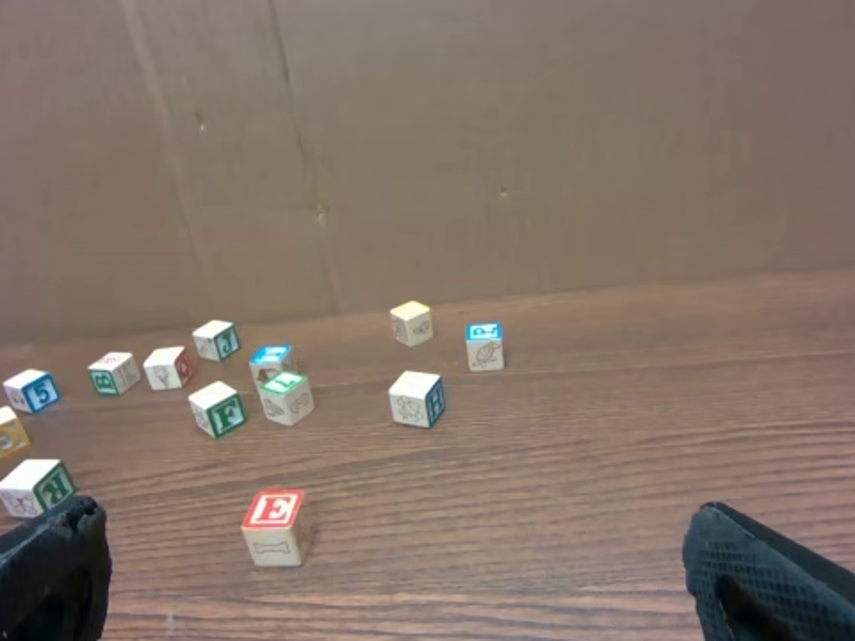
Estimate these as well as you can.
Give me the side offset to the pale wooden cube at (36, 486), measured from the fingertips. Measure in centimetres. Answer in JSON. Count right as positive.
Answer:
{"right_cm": -26}
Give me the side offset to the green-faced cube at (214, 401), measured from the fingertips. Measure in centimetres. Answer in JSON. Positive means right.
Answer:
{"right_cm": -16}
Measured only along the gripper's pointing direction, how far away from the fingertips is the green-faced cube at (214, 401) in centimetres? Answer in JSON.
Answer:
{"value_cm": 31}
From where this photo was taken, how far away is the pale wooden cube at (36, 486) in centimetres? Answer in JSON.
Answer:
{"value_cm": 39}
